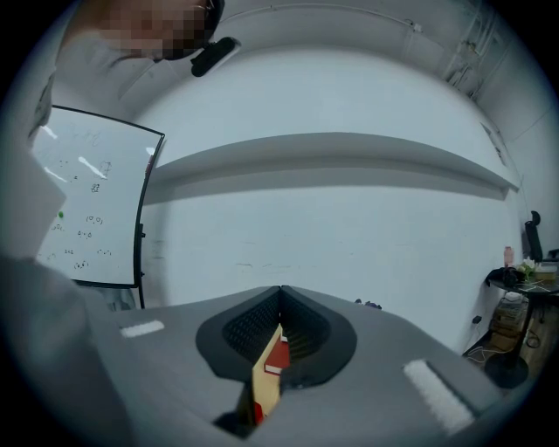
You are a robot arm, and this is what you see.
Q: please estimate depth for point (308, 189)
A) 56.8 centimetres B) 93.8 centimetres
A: A
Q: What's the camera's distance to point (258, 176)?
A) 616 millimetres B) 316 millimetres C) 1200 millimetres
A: A
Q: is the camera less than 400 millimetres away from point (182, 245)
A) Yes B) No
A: B
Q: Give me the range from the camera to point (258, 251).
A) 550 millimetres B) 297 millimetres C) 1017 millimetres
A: A
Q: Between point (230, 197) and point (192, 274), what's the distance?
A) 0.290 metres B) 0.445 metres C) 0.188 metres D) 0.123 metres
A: B
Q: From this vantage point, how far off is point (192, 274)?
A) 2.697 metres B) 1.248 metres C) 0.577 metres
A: C
